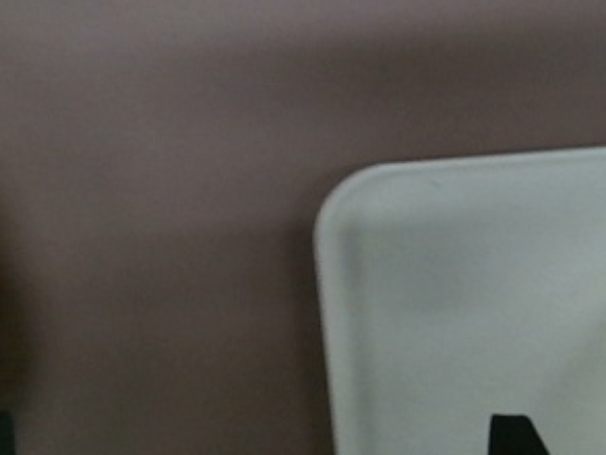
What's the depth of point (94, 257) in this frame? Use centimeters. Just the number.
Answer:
35.9
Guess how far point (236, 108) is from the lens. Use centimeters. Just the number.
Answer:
33.3
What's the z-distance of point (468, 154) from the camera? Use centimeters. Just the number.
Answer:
33.5
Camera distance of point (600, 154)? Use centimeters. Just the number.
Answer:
33.0
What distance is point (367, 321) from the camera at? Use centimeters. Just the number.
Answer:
36.0
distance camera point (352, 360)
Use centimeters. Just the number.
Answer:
36.7
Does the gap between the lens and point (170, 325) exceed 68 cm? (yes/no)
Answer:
no
